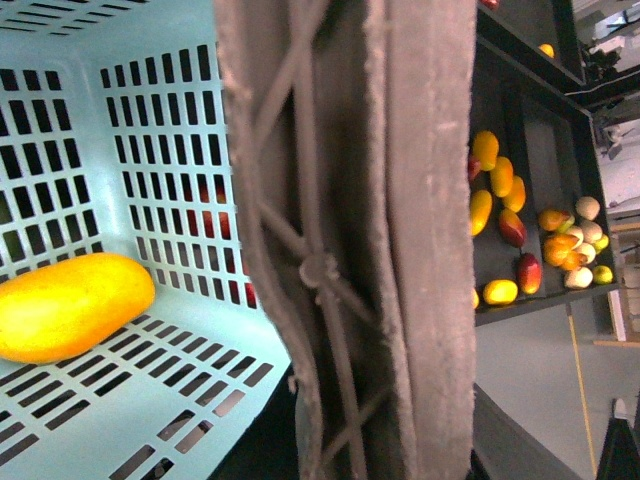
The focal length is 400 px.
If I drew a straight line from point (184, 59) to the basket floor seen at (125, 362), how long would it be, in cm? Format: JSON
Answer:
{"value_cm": 20.6}
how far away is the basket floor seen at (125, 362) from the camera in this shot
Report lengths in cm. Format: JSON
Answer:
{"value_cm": 27.1}
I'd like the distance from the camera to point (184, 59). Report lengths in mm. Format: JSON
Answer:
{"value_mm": 258}
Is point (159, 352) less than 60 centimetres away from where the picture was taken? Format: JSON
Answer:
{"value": true}
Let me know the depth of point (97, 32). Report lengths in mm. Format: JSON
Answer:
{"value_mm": 247}
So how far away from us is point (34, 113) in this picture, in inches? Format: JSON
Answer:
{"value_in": 10.5}
